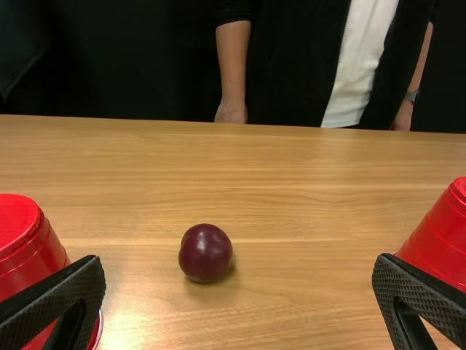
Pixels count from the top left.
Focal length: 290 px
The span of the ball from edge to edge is 4.9 cm.
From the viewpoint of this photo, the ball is 25.0 cm away.
